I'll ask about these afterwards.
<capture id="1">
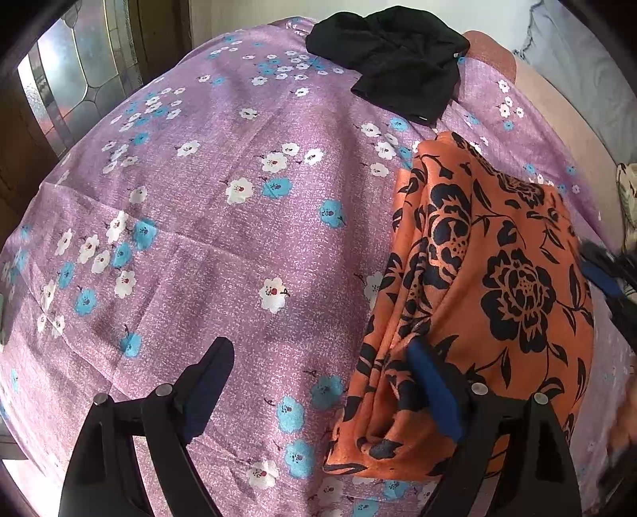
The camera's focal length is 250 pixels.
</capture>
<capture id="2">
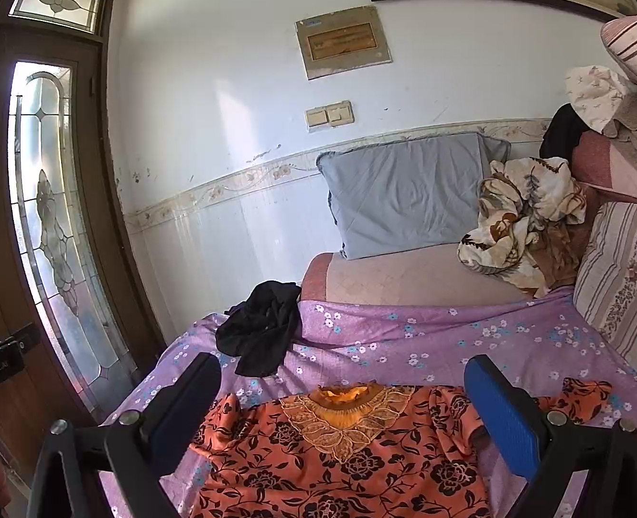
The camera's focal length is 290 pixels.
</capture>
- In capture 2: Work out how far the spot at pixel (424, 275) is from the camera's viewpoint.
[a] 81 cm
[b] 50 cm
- [a] 81 cm
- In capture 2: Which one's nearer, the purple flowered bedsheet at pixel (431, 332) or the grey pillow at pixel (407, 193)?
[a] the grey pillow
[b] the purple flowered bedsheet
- [b] the purple flowered bedsheet
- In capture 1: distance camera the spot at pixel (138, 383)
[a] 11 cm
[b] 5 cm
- [a] 11 cm
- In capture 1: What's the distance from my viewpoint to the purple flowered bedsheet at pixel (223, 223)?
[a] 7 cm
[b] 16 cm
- [b] 16 cm
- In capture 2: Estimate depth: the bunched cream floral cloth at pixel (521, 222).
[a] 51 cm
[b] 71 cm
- [b] 71 cm
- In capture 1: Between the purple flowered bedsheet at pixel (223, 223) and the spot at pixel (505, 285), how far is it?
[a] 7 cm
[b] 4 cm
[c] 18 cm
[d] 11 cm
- [c] 18 cm
